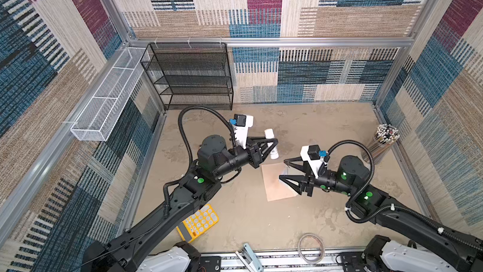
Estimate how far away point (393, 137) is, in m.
0.85
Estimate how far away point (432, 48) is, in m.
0.86
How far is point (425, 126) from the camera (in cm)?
91.2
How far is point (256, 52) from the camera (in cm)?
102.4
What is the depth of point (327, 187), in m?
0.62
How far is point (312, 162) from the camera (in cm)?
59.8
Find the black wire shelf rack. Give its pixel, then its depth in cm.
(186, 74), 111.7 cm
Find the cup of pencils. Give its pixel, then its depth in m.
(386, 135), 0.863 m
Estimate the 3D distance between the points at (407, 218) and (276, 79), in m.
0.82
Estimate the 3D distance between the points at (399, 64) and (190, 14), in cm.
95.3
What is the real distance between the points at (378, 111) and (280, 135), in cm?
58.7
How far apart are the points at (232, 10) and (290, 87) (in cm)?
48.1
